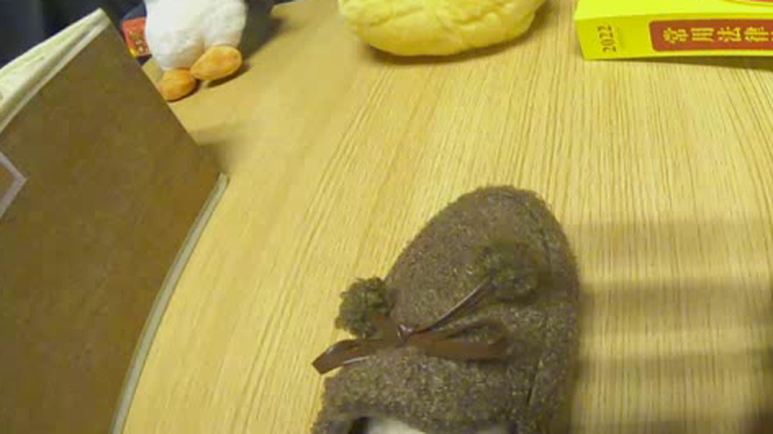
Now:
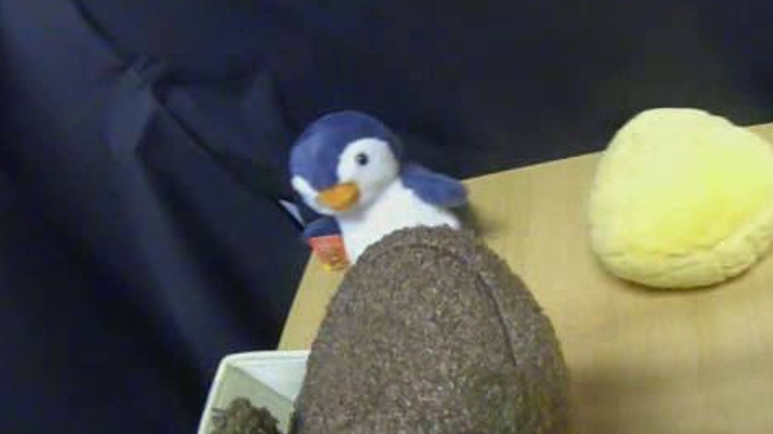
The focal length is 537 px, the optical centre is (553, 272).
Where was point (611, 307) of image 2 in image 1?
[351, 77]
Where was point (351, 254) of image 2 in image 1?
[152, 41]
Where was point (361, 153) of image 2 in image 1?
out of view
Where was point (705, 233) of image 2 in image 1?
out of view
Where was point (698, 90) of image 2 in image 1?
out of view
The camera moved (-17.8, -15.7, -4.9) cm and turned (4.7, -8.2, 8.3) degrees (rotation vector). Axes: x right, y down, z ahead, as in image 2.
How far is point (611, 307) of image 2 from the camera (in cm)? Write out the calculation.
In image 1: (351, 77)
Lens distortion: too large to triangulate
Depth by eye ≈ 47.6 cm
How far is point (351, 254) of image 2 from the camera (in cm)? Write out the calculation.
In image 1: (152, 41)
Lens distortion: too large to triangulate
Depth by eye ≈ 50.1 cm
